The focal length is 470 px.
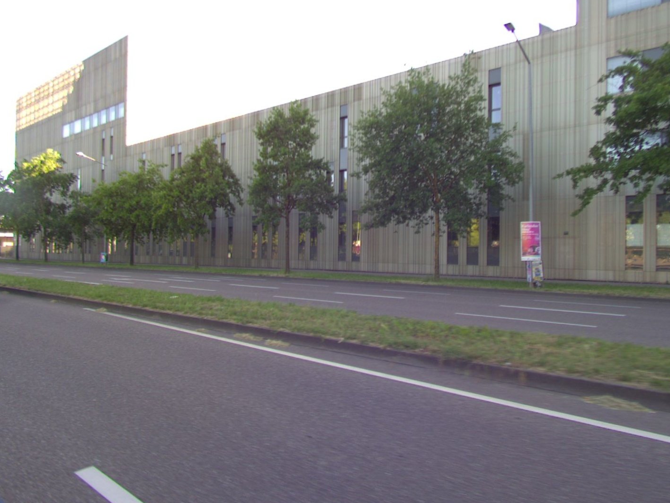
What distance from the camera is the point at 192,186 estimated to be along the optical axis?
3507 centimetres

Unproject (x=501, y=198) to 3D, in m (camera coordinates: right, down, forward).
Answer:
(7.94, -2.43, 22.41)

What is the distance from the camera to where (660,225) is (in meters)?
22.6

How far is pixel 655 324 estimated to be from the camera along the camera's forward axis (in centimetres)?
917

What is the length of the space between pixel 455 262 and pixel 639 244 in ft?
32.3

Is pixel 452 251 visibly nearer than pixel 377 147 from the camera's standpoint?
No

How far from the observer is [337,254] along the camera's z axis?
116ft

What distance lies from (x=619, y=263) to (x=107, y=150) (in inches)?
2293

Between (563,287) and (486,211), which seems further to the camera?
(486,211)

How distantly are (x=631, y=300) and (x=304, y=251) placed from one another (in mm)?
25068

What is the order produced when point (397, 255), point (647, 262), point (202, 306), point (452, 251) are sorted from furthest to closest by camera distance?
point (397, 255) > point (452, 251) > point (647, 262) > point (202, 306)

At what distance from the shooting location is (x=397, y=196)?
22.7m

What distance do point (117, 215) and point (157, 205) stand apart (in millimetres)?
7680

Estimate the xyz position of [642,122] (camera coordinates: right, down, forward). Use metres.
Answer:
(11.24, -4.60, 17.03)

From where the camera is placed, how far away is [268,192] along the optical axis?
1149 inches

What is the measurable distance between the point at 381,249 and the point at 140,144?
35.8m

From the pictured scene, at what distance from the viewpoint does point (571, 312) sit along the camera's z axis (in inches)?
450

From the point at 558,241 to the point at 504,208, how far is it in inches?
205

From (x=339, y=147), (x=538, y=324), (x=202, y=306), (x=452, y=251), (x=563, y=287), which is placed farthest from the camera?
(x=339, y=147)

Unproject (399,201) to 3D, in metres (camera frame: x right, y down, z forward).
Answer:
(3.12, -2.33, 22.53)

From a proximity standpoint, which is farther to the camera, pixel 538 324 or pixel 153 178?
pixel 153 178

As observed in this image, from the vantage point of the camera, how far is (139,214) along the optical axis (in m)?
39.0

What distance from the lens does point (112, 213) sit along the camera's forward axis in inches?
1546
